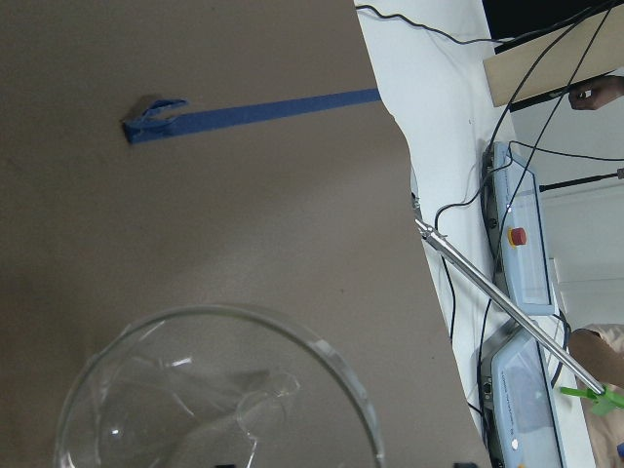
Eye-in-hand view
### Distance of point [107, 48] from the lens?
19.9 centimeters

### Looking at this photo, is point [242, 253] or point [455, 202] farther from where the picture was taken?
point [455, 202]

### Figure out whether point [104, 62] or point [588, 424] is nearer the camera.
point [104, 62]

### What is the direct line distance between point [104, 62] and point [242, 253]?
10.9 centimeters

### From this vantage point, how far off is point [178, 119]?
22.1 centimeters

